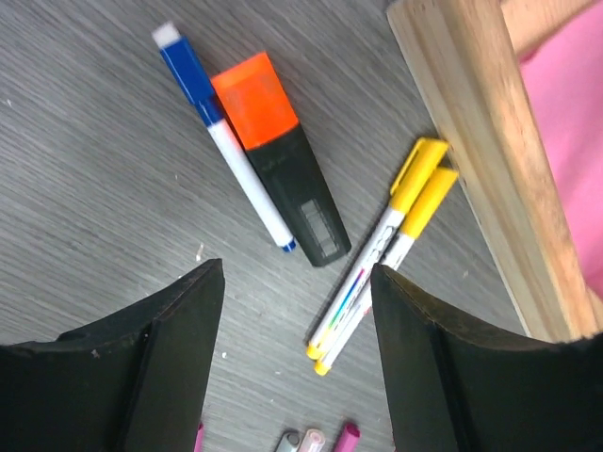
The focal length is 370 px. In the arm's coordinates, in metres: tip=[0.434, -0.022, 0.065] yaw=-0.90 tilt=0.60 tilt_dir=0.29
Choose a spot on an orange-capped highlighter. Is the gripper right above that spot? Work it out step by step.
Orange-capped highlighter: at (254, 99)
Going straight down, the gripper lands at: (278, 237)
Error right in the image ≈ -0.011 m
Error up in the image ≈ 0.065 m
Image right, in the arm's axes = (cos(yaw), sin(yaw)) = (cos(-0.90), sin(-0.90)) = (0.622, -0.783)
Image up, in the arm's axes = (-sin(yaw), cos(yaw)) = (0.783, 0.622)
Move = error right · image right + error up · image up = -0.011 · (0.622, -0.783) + 0.065 · (0.783, 0.622) = (0.044, 0.049) m
Goal = tip + move = (0.434, -0.022) + (0.044, 0.049) = (0.478, 0.027) m
Length of the move = √(0.044² + 0.049²) = 0.066 m
Lined up (within 0.02 m)? 0.066 ≥ 0.02, so no
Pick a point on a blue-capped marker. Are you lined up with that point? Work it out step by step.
Blue-capped marker: at (188, 71)
Going straight down, the gripper lands at: (278, 237)
Error right in the image ≈ -0.036 m
Error up in the image ≈ 0.075 m
Image right, in the arm's axes = (cos(yaw), sin(yaw)) = (cos(-0.90), sin(-0.90)) = (0.622, -0.783)
Image up, in the arm's axes = (-sin(yaw), cos(yaw)) = (0.783, 0.622)
Move = error right · image right + error up · image up = -0.036 · (0.622, -0.783) + 0.075 · (0.783, 0.622) = (0.036, 0.075) m
Goal = tip + move = (0.434, -0.022) + (0.036, 0.075) = (0.470, 0.053) m
Length of the move = √(0.036² + 0.075²) = 0.083 m
Lined up (within 0.02 m)? 0.083 ≥ 0.02, so no
